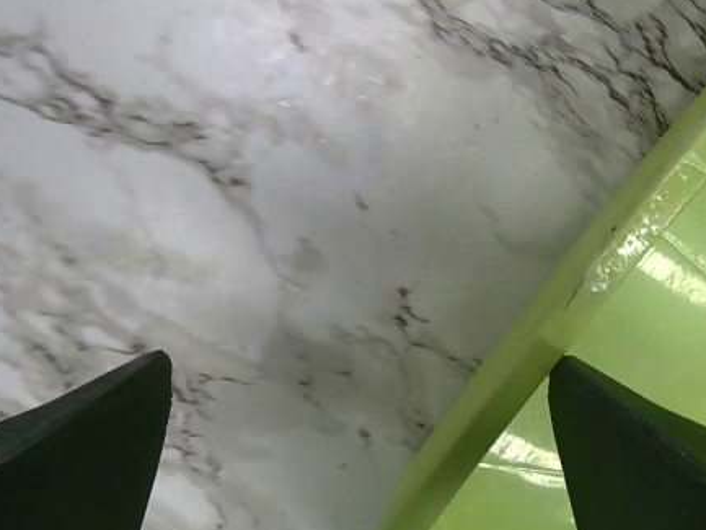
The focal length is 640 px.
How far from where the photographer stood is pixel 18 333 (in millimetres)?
220

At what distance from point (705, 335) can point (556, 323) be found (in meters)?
0.114

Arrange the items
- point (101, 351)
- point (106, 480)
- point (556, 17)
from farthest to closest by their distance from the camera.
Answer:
1. point (101, 351)
2. point (556, 17)
3. point (106, 480)

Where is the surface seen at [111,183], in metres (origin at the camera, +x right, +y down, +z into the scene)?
(-0.078, -0.026, 0.211)

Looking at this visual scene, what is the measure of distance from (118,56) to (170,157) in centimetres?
3.4

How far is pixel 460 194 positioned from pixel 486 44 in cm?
4.8

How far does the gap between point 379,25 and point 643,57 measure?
0.283 ft

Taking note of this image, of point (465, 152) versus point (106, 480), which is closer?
point (106, 480)

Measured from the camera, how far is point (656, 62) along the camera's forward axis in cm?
20.4

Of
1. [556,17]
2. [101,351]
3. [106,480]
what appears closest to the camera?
[106,480]

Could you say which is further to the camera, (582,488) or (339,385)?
(339,385)

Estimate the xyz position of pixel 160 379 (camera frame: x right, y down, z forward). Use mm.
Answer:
(-43, 25, 144)

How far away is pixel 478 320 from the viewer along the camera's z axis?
0.219m

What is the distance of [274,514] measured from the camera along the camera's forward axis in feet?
0.765

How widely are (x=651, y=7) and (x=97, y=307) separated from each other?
20.6 cm

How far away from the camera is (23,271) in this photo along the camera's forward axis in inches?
8.53

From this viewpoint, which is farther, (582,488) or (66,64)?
(66,64)

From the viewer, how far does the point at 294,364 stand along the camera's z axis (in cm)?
22.2

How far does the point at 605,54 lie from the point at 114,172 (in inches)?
6.41

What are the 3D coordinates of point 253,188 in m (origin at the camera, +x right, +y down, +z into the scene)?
(-0.032, -0.025, 0.211)

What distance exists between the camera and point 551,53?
0.203 m

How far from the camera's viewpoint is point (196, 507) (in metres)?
0.232

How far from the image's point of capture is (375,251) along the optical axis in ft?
0.706
